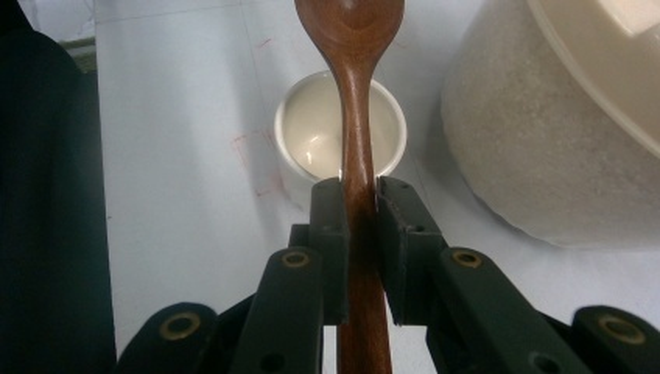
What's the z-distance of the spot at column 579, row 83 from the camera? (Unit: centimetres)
Roughly 10.5 centimetres from the viewpoint.
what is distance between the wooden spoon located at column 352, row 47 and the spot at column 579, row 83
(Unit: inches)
They're about 2.8 inches apart.
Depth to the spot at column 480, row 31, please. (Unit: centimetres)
17.3 centimetres or so.
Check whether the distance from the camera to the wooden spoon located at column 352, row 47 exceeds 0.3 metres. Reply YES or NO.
NO
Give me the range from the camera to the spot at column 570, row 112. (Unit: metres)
About 0.124 metres from the camera.
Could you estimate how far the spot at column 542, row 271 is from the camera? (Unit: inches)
Estimated at 8.6 inches.
